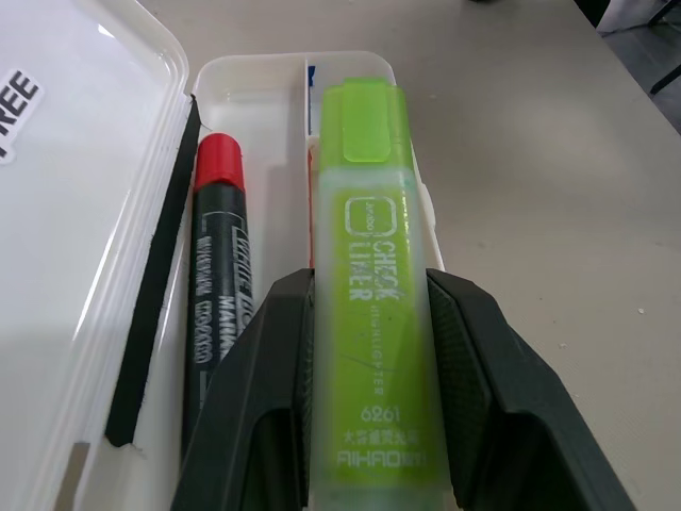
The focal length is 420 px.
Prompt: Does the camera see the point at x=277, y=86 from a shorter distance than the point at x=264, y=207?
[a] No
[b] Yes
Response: a

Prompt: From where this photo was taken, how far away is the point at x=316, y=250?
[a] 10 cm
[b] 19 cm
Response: a

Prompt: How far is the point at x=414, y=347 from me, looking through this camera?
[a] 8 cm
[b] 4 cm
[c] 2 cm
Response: a

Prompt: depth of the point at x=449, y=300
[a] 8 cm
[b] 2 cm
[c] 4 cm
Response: a

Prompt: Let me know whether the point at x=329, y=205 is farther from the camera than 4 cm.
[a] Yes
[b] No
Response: a

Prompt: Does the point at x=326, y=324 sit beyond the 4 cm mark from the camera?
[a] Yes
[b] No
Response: a

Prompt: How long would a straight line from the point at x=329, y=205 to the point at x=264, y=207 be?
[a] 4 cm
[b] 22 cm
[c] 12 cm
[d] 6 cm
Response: d

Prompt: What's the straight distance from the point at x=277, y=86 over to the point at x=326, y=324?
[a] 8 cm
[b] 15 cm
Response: b

